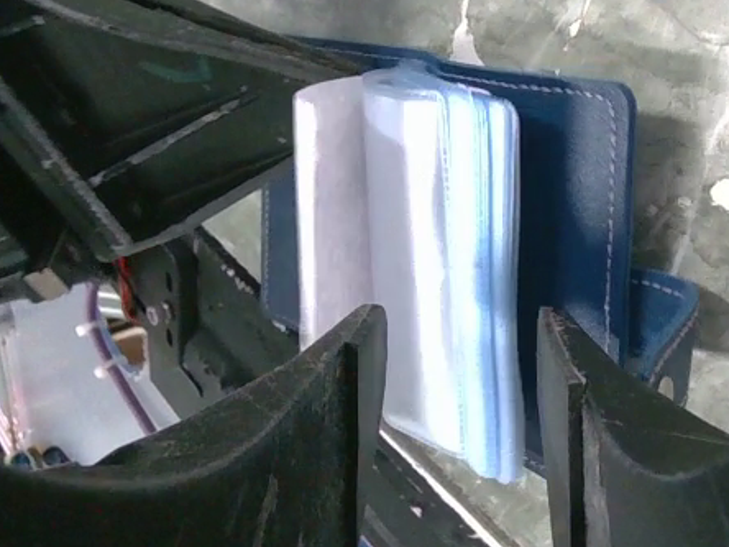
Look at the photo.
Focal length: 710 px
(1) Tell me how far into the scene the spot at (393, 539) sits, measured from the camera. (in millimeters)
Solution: It's about 280 mm away.
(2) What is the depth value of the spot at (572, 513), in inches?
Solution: Roughly 3.5 in.
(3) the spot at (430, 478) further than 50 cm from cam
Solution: no
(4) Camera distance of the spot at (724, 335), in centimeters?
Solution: The spot at (724, 335) sits about 14.4 cm away.
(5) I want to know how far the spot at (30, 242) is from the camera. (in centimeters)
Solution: Its depth is about 19.1 cm.
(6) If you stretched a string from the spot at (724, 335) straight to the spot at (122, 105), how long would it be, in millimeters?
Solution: Somewhere around 158 mm.
